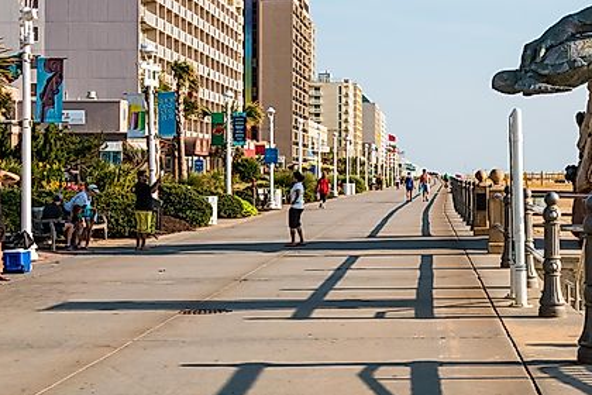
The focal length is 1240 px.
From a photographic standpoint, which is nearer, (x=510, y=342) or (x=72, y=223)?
(x=510, y=342)

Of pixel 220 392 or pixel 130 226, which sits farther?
pixel 130 226

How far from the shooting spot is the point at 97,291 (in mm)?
17311

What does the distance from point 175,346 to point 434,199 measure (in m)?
64.9

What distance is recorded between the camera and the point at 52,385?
938cm

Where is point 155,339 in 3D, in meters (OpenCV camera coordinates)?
(-1.35, 1.36, 12.06)

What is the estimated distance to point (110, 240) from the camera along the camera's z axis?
3007cm

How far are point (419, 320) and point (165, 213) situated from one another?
2399 cm

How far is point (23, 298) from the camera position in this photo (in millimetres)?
16556

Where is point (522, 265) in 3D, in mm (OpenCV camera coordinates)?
(2659, 801, 14627)

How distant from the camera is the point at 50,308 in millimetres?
15211

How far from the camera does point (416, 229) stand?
119 ft

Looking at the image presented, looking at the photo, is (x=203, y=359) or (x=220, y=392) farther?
(x=203, y=359)

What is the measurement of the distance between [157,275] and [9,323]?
6.31 meters

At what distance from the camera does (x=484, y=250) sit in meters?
26.2

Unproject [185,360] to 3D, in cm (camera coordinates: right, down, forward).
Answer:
(-93, 137, 1055)

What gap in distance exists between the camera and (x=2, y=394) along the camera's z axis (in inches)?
356

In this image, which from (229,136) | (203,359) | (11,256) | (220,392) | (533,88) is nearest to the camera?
(220,392)

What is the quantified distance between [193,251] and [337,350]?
1503 cm

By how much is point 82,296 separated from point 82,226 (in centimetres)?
1036

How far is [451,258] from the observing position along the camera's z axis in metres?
23.4

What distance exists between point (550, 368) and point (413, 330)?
2852 mm

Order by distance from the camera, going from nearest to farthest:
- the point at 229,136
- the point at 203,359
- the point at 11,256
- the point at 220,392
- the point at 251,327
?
the point at 220,392
the point at 203,359
the point at 251,327
the point at 11,256
the point at 229,136
